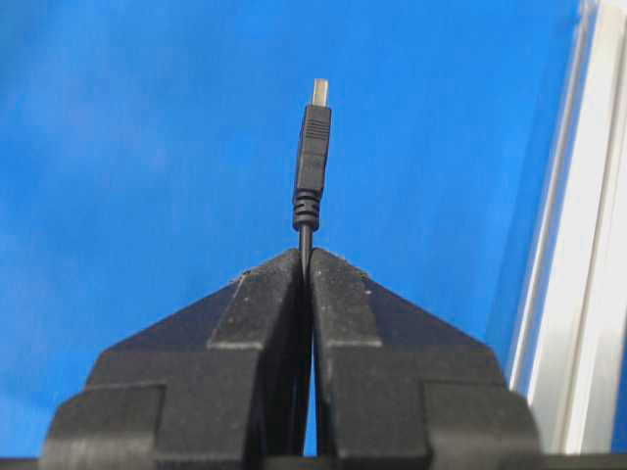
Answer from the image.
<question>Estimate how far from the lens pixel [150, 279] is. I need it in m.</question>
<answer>I'd estimate 0.248 m.</answer>
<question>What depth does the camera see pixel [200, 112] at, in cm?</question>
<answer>It's roughly 27.8 cm from the lens.</answer>
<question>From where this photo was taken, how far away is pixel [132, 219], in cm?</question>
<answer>About 25.7 cm.</answer>
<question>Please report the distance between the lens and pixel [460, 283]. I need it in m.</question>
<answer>0.253 m.</answer>
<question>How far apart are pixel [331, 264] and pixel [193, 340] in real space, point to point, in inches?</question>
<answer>I'd say 2.1 in.</answer>
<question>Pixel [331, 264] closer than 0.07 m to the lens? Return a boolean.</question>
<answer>false</answer>
